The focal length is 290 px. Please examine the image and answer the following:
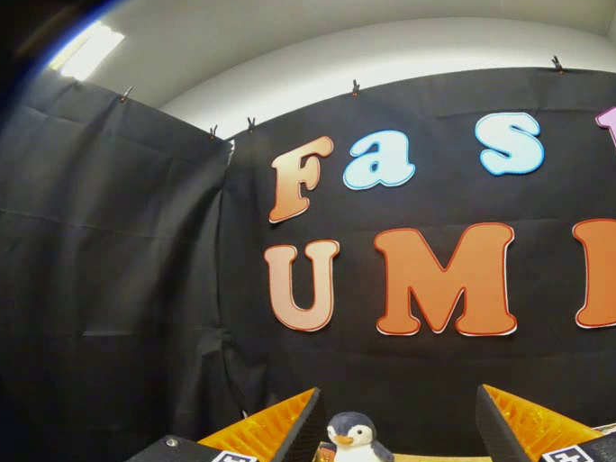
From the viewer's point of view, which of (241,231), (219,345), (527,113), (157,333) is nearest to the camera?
(527,113)

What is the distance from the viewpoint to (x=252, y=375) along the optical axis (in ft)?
3.34

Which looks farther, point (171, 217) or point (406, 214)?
point (171, 217)

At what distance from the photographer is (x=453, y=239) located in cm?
67.1

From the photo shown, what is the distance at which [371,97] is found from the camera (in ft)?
3.28

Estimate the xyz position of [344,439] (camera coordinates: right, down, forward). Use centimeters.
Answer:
(3.6, 46.5, 44.3)

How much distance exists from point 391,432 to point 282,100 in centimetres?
167.0

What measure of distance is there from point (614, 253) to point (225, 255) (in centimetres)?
134.2

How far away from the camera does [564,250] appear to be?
484 millimetres

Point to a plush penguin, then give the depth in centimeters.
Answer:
(359, 451), 43.2 centimeters

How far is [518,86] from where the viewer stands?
64.4cm

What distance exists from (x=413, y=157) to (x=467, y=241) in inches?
13.33

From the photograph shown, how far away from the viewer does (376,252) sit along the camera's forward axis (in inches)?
31.62

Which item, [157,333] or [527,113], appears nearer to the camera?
[527,113]

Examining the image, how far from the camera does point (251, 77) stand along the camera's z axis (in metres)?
1.77

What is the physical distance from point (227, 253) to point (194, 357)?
0.51 metres

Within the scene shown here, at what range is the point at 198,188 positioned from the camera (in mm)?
1320

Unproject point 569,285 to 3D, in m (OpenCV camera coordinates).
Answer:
(0.572, 0.123, 0.456)
